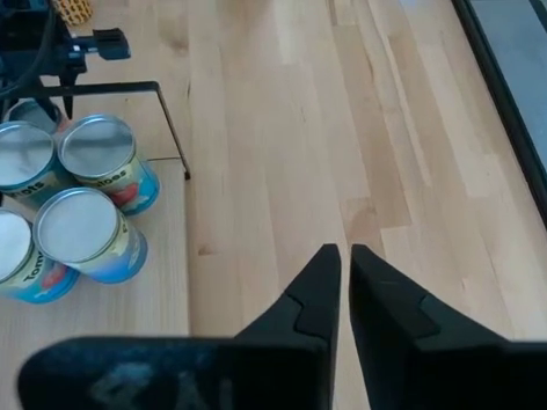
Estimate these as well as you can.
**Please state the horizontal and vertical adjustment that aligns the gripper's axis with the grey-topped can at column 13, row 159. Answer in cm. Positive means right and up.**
[-27.8, -2.4]

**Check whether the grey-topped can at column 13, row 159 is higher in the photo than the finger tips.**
yes

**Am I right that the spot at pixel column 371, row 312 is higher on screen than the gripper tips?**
no

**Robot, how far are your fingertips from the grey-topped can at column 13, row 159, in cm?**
36.5

